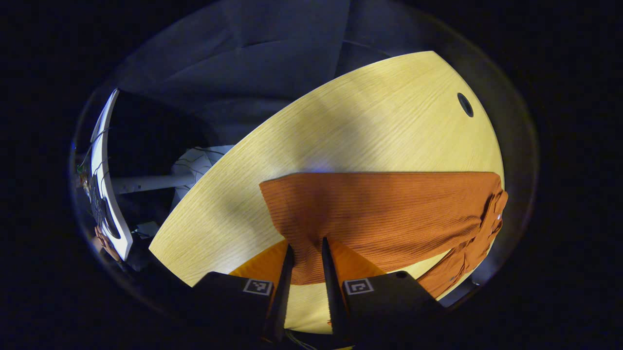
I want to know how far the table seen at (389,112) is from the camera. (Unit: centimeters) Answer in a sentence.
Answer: The table seen at (389,112) appears at a camera distance of 13.3 centimeters.
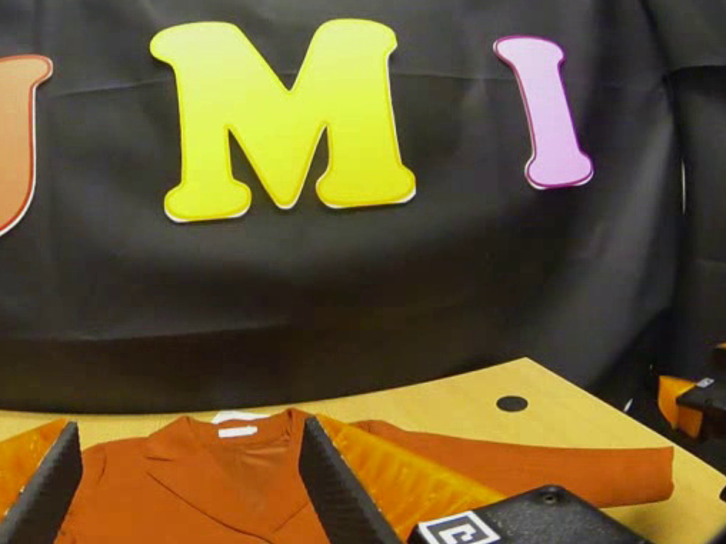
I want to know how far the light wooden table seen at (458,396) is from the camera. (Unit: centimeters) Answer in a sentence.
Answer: The light wooden table seen at (458,396) appears at a camera distance of 68.5 centimeters.
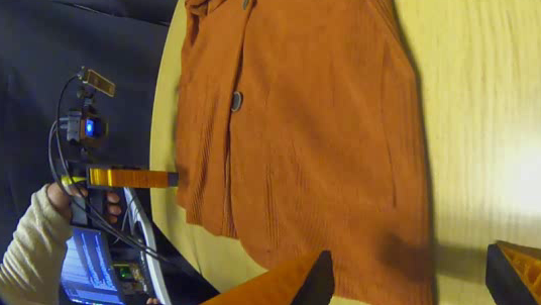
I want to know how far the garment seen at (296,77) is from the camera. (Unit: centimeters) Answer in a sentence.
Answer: The garment seen at (296,77) appears at a camera distance of 23.9 centimeters.
